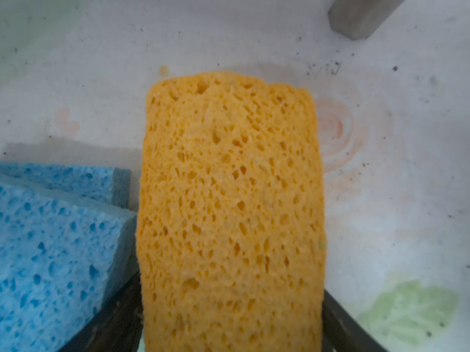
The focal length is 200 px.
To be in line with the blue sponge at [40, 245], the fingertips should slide 3 in to the left.
